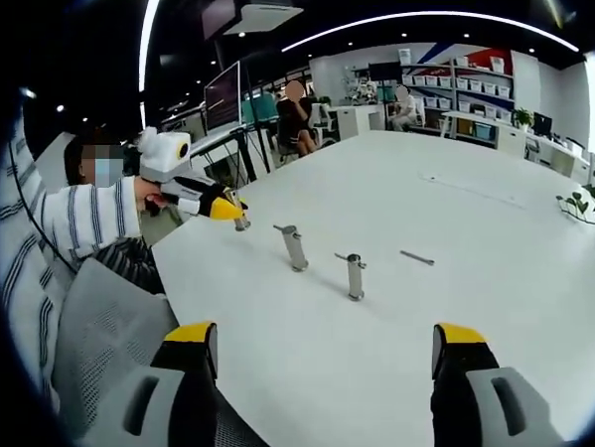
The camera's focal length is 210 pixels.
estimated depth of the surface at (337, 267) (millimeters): 275
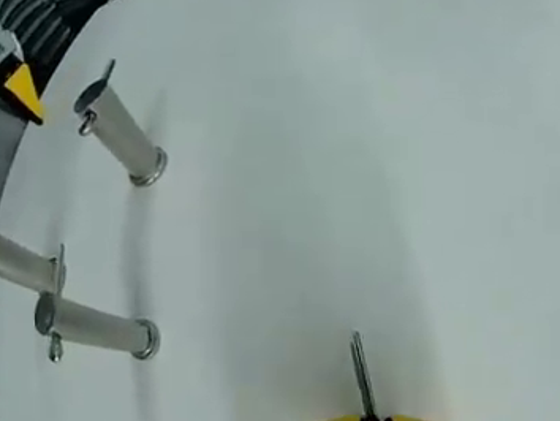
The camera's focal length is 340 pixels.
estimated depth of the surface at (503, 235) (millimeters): 130
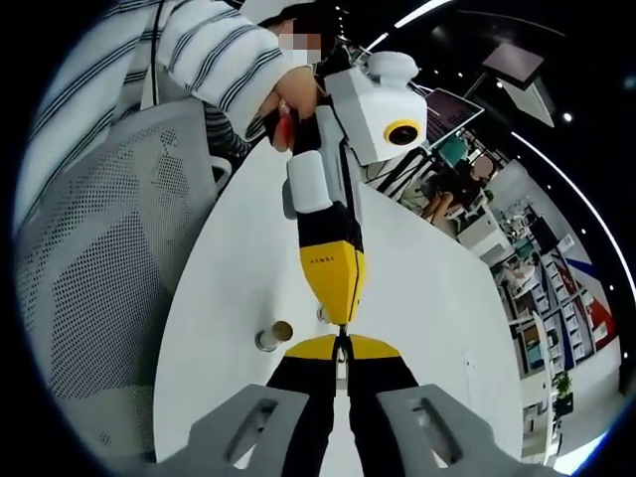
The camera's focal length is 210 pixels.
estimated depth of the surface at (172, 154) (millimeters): 175
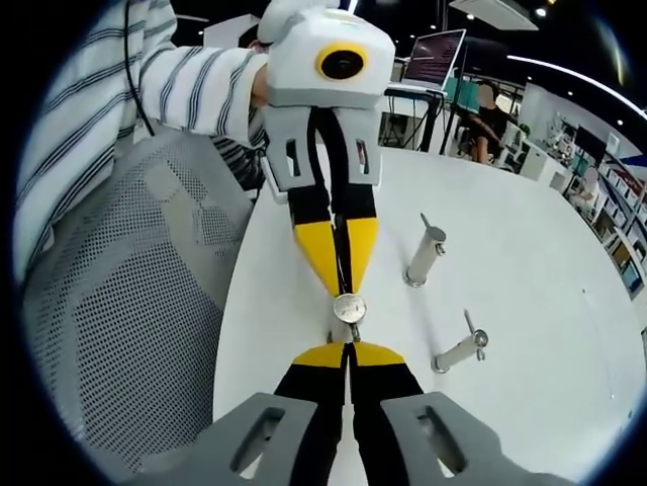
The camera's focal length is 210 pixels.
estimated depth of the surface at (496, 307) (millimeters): 187
